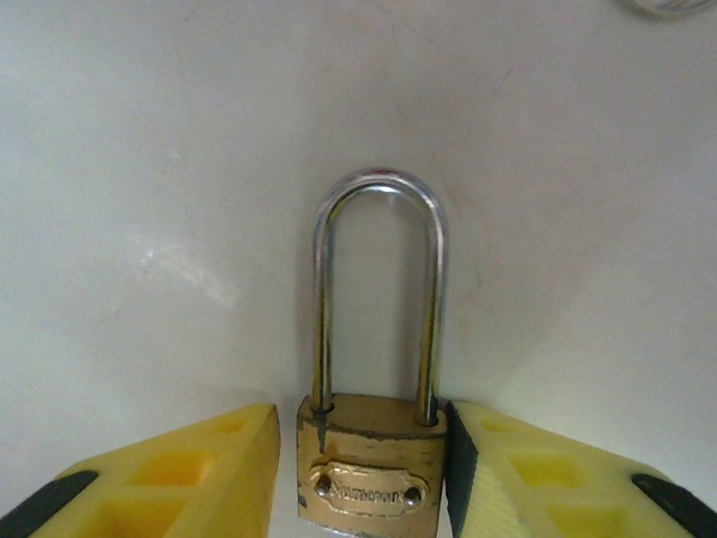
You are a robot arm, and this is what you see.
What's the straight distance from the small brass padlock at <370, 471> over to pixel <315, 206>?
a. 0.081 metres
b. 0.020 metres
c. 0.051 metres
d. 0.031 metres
c. 0.051 metres
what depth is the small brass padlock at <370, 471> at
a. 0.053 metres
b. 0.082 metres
b. 0.082 metres
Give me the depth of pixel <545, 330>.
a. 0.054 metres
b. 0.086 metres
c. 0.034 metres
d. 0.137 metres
b. 0.086 metres
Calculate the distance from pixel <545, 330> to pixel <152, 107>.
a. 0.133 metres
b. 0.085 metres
b. 0.085 metres
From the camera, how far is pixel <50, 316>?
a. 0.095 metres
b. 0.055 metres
a. 0.095 metres
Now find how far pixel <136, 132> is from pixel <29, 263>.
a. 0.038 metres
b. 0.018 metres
a. 0.038 metres
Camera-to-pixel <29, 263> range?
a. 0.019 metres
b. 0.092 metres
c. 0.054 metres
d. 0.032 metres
b. 0.092 metres
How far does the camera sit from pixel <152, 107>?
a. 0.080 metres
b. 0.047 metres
a. 0.080 metres
